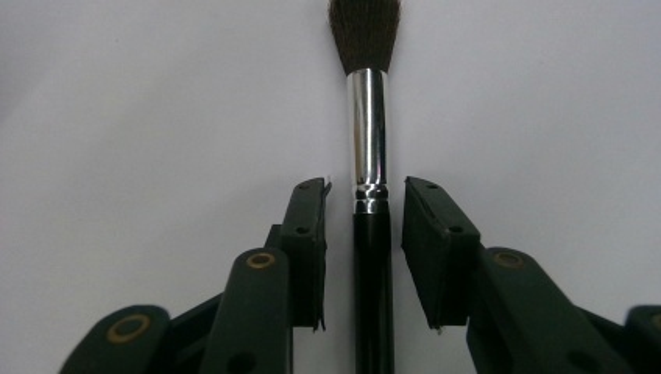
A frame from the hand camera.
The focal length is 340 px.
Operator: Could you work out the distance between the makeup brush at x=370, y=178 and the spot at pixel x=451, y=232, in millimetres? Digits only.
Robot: 29
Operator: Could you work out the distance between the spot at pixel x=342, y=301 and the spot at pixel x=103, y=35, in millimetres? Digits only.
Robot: 129
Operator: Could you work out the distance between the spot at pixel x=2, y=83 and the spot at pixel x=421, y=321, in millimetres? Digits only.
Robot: 169
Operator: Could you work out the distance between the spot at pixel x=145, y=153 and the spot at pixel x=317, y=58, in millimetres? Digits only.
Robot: 69
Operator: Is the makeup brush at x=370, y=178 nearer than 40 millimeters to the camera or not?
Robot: No
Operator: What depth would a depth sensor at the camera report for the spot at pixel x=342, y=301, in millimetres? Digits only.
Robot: 109
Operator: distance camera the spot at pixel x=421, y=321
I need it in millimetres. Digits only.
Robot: 107
